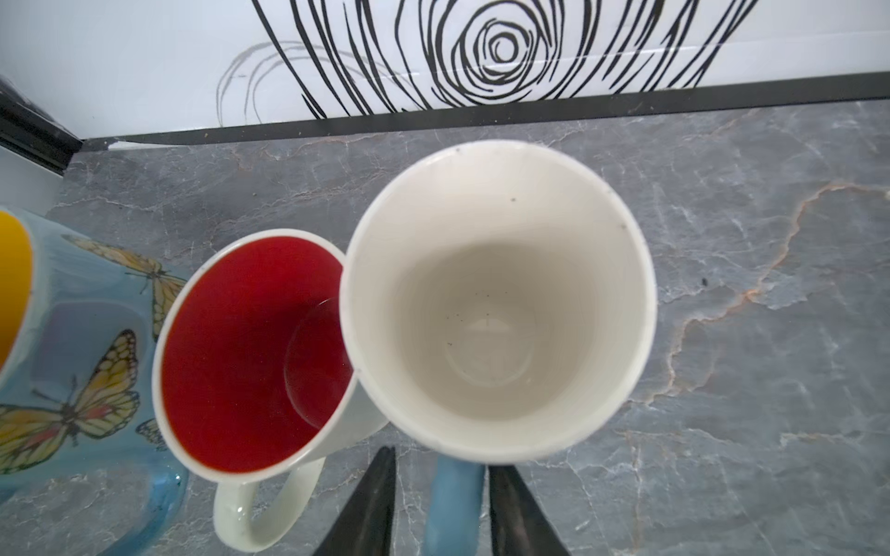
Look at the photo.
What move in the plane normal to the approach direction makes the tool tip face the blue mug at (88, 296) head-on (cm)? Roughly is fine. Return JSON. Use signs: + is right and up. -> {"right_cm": -12, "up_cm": 4}
